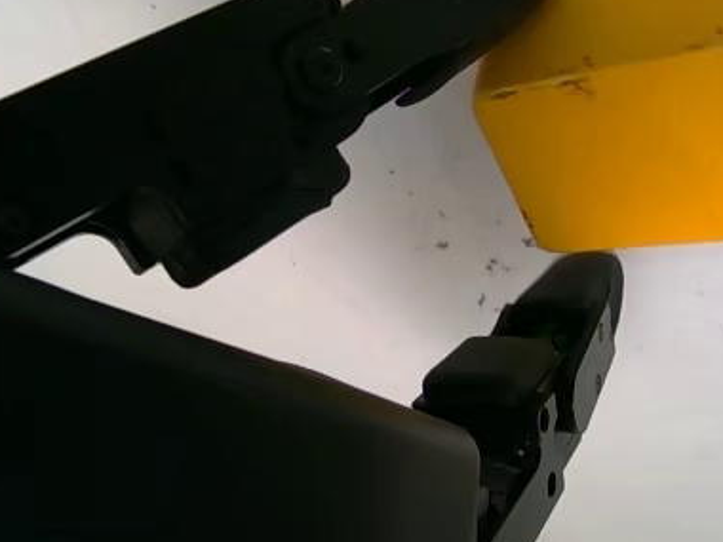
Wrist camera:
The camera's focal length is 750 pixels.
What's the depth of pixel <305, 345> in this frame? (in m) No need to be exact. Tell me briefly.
Relative to the camera, pixel <305, 345> sits at a depth of 0.34 meters.
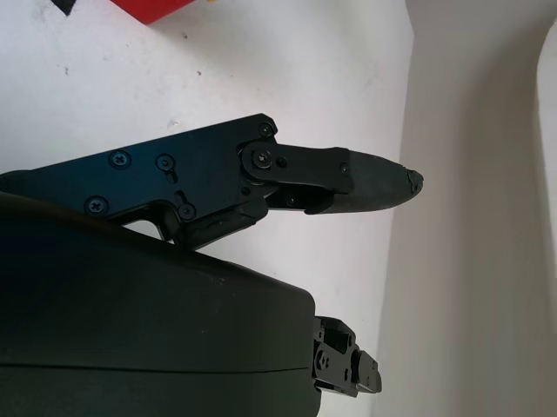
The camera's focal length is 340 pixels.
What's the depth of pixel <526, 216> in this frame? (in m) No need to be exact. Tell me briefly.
Relative to the camera, pixel <526, 216> sits at a depth of 0.63 meters.
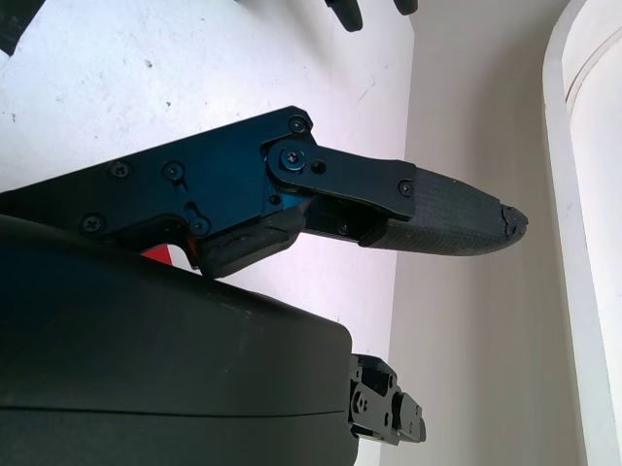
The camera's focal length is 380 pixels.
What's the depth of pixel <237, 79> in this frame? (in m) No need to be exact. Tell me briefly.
Relative to the camera, pixel <237, 79> sits at a depth of 0.32 meters.
